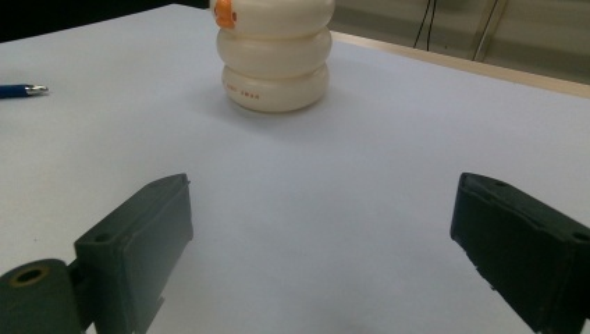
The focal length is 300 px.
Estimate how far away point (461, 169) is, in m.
0.216
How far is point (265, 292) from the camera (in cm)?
14.7
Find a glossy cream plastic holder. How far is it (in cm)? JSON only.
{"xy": [273, 36], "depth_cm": 22.8}
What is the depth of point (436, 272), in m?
0.154
